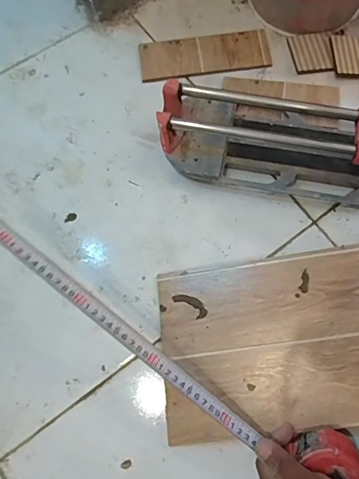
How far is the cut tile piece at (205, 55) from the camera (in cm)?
67.6
